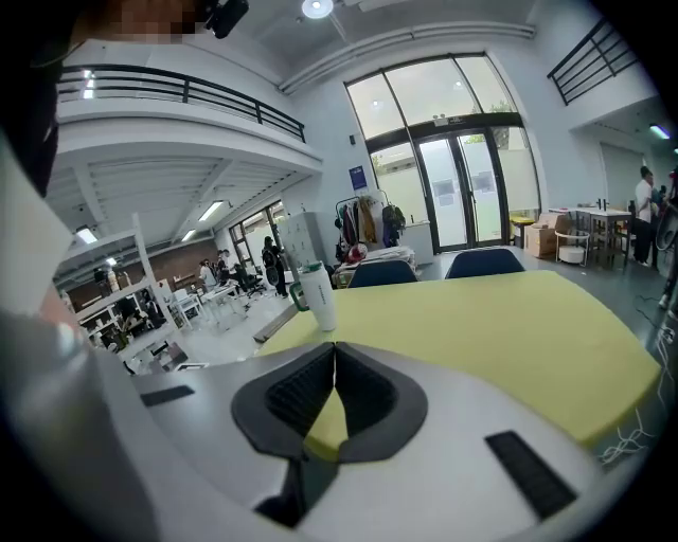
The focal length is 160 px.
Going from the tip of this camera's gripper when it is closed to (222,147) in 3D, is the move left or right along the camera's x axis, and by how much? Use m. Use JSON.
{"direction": "left", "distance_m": 1.320}

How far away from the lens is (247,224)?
4.834 meters

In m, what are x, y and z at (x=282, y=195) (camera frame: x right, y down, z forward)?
(-1.456, -1.885, 3.840)

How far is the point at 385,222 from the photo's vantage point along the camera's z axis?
273.1 centimetres

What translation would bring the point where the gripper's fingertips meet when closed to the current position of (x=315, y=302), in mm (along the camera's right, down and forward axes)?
(-67, 58, 394)

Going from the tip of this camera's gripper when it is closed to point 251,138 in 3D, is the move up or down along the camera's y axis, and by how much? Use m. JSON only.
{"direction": "up", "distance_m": 1.802}

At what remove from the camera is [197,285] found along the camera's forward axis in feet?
14.786

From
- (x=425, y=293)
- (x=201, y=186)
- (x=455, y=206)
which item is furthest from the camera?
(x=455, y=206)

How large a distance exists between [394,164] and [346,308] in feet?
10.853

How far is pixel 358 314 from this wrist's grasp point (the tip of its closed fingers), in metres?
0.504

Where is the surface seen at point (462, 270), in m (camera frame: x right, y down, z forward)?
(0.586, 0.014, 0.645)

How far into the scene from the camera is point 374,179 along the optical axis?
2907 mm

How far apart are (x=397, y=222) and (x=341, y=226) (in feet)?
3.576

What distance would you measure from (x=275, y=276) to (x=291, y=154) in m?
2.507

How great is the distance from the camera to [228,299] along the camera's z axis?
12.304 feet

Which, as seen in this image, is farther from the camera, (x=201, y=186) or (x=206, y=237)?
(x=206, y=237)

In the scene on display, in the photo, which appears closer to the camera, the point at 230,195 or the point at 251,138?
the point at 251,138

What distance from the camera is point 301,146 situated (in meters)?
2.474

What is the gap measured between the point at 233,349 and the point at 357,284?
252.4 cm

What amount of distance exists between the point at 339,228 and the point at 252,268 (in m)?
3.576

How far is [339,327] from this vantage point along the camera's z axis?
0.542 m

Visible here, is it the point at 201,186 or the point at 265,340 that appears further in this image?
the point at 201,186

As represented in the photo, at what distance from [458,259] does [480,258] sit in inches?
4.32

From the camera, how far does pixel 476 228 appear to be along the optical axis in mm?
2552

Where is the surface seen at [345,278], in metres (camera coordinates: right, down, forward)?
(0.118, 0.177, 2.477)

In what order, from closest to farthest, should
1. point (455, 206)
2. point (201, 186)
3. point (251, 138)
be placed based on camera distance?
point (251, 138), point (201, 186), point (455, 206)

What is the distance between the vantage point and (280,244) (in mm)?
4650
